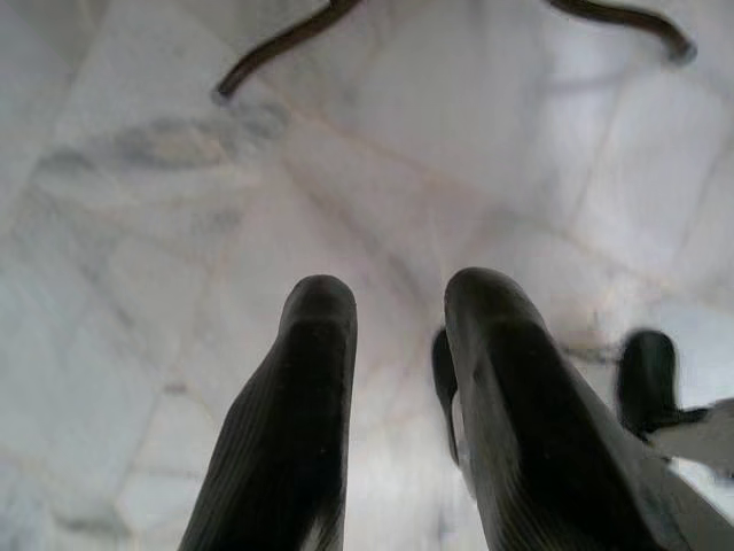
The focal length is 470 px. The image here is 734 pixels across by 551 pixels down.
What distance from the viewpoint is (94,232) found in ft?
2.27

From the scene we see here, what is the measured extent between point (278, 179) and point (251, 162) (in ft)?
0.15

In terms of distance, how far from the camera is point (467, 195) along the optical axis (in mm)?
645

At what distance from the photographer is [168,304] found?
67.9cm

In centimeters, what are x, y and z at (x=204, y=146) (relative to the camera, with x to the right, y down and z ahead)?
(-24.3, -18.7, 67.7)

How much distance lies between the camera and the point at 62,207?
27.55 inches

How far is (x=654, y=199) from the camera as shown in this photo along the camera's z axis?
62.6 centimetres

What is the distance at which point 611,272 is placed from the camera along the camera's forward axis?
0.63m

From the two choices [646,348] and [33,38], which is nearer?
[646,348]

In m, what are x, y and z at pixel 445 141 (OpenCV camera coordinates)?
(0.102, -0.185, 0.648)

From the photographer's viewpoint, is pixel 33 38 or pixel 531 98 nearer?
pixel 531 98

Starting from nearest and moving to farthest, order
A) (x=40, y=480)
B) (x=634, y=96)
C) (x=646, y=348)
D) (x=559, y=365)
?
(x=559, y=365) → (x=646, y=348) → (x=634, y=96) → (x=40, y=480)

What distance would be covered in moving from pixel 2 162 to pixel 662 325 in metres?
1.01

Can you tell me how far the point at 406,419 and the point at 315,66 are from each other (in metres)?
0.51

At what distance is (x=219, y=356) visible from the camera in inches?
26.43

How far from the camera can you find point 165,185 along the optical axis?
0.68m

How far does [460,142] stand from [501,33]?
162 mm

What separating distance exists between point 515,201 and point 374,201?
19.4 cm

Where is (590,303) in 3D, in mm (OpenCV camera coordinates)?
(295, 39, 629)

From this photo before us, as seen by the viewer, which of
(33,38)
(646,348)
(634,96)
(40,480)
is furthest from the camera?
(33,38)

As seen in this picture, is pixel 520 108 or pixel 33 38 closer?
pixel 520 108

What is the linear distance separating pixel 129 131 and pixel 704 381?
88.7 centimetres

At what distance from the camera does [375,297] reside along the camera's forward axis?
0.66m
